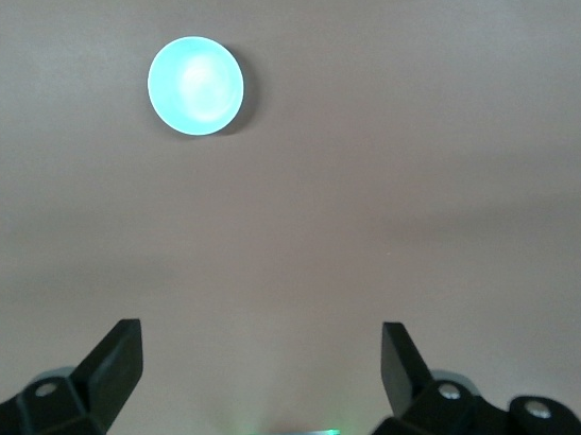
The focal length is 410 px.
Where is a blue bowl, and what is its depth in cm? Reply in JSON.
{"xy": [194, 73], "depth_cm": 54.0}
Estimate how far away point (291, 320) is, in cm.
62.9
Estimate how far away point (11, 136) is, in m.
0.572
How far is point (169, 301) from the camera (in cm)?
62.7
